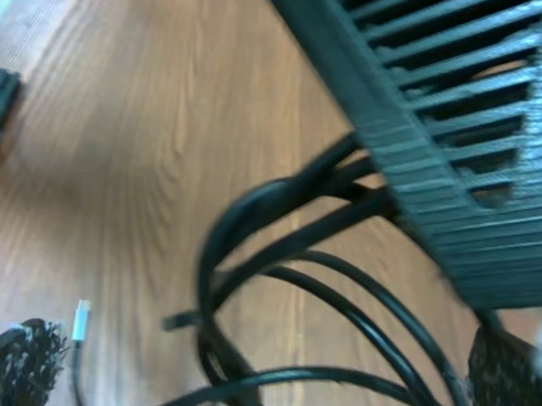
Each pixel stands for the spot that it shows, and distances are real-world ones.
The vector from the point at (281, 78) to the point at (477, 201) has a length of 64.1 centimeters.
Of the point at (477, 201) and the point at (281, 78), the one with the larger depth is the point at (281, 78).
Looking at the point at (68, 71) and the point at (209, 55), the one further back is the point at (209, 55).
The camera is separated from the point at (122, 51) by 59.4 centimeters.
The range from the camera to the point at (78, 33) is 58.4 centimeters.
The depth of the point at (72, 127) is 50.4 centimeters.
